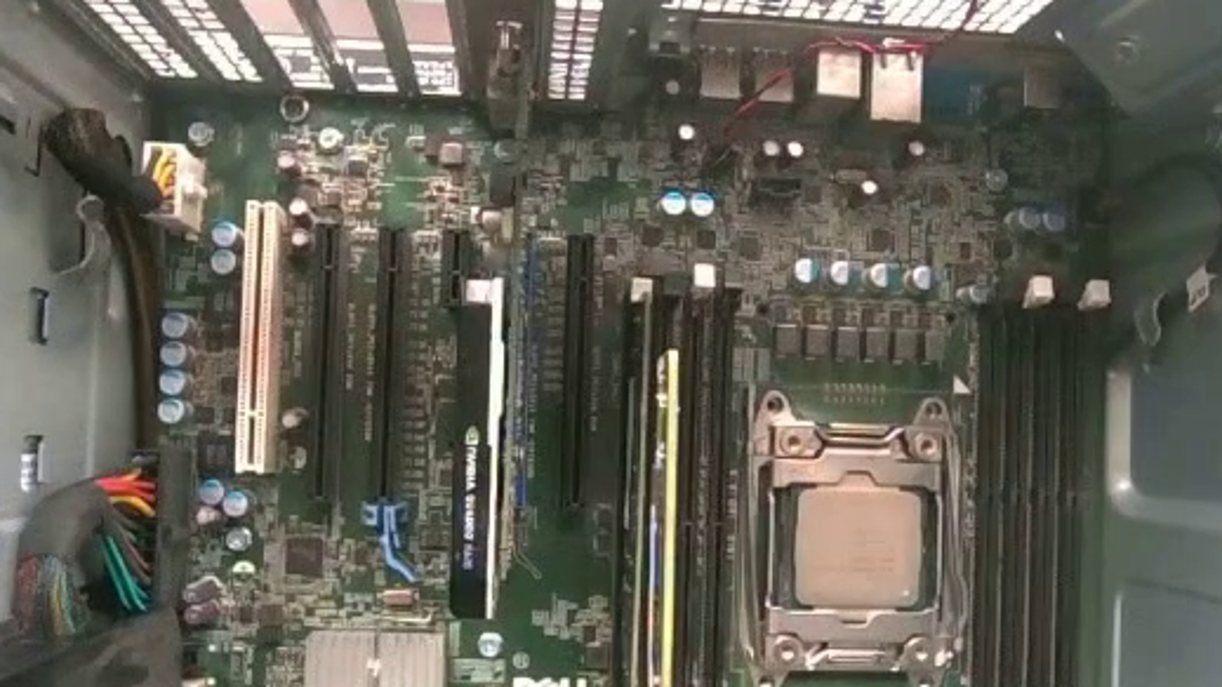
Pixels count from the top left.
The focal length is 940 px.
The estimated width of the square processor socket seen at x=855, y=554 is 4.4 cm.
